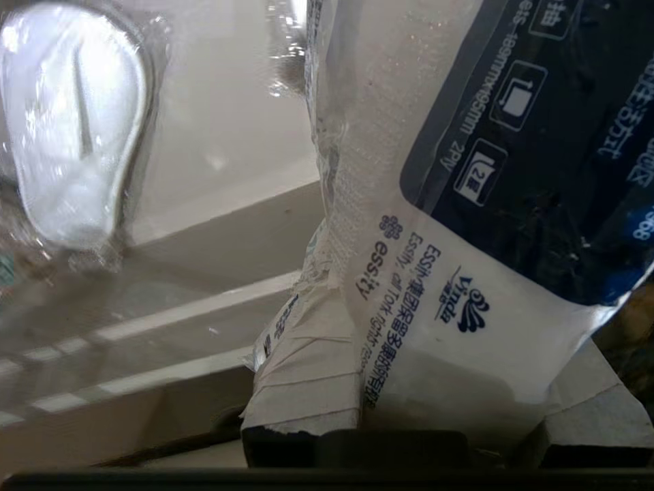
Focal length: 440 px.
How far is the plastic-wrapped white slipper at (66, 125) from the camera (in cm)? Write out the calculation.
Actual size ≈ 12.4 cm
Edge pixels: (9, 136), (147, 110)
Size in the image = √((147 − 9)² + (136 − 110)²) = 140 px
Distance from the camera = focal length × actual size / size in the image = 440 × 12.4 / 140 = 39.0 cm
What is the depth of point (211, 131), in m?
0.442
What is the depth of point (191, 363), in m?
0.368
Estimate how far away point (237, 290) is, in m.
0.410
